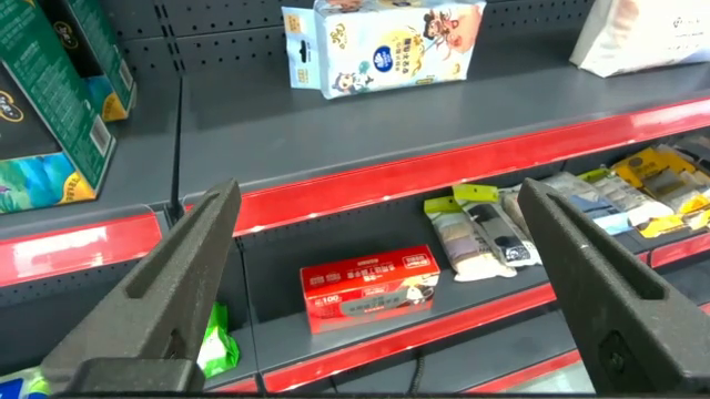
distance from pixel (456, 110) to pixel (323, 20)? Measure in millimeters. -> 191 mm
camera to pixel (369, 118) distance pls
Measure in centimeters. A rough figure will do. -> 44 cm
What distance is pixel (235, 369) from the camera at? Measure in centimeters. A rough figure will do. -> 63 cm
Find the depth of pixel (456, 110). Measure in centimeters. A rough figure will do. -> 45 cm
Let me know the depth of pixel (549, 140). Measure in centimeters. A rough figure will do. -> 42 cm
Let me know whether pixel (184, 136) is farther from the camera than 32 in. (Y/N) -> N
